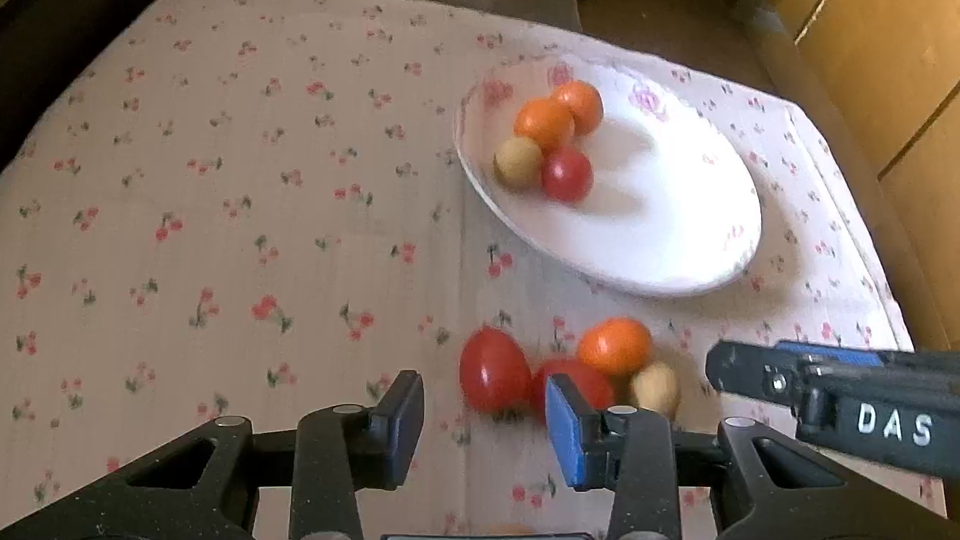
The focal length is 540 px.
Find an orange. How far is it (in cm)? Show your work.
Position in the image: (544, 119)
Opposite edges: (520, 108), (570, 140)
Apparent size = √((570 − 520)² + (140 − 108)²) = 59 px
Physical size ≈ 3.3 cm
Depth = focal length × physical size / apparent size = 540 × 3.3 / 59 = 30.2 cm
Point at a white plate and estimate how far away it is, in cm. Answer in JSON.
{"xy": [668, 220], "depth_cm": 30.9}
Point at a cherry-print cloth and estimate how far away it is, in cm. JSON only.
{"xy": [242, 217], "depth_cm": 24.1}
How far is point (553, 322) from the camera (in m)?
0.26
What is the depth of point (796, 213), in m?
0.36
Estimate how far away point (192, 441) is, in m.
0.08
